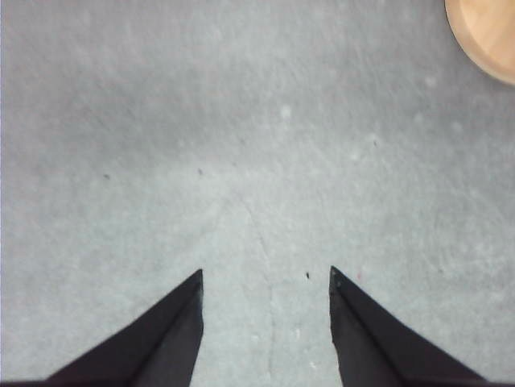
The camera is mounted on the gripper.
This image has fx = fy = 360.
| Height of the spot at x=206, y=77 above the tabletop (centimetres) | 0.0 |
